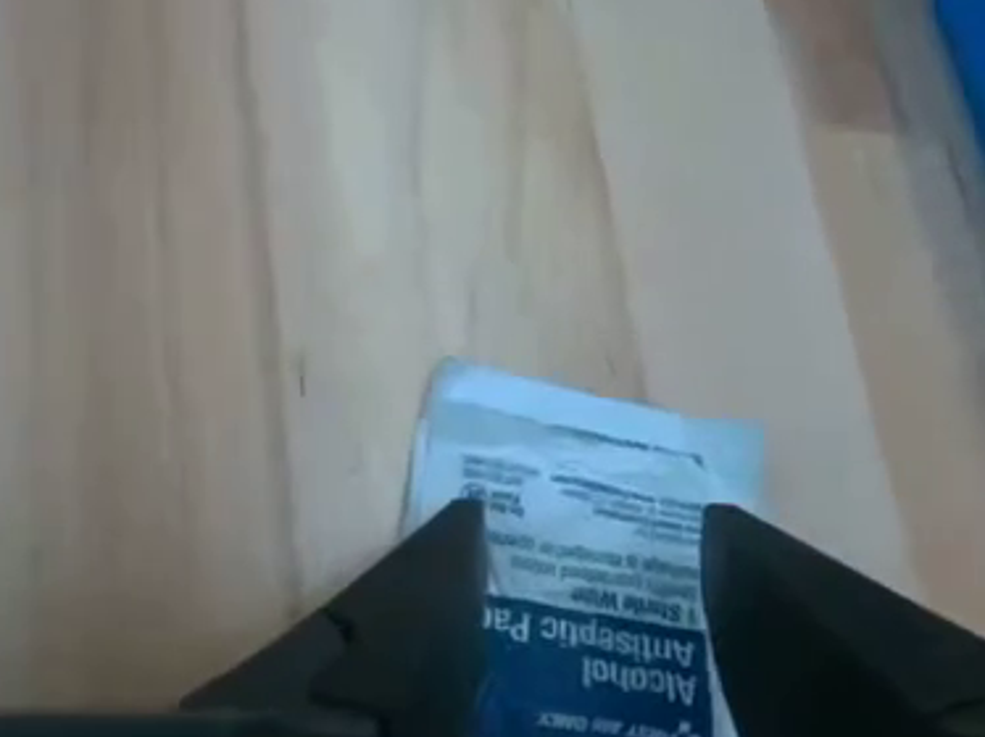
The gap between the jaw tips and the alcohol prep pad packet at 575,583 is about 1.1 centimetres.
